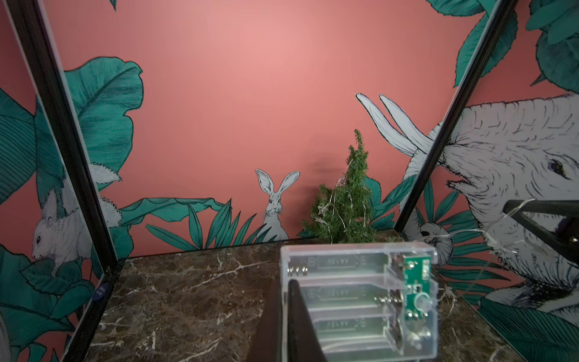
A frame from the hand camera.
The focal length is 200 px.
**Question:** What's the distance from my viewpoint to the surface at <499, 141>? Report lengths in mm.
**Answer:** 670

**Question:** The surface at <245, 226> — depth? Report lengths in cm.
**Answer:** 77

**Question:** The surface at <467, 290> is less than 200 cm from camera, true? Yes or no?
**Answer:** Yes

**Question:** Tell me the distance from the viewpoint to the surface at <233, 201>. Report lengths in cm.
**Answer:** 70

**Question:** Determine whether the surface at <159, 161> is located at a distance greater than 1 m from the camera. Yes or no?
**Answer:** No

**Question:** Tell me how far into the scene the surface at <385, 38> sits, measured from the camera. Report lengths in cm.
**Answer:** 62

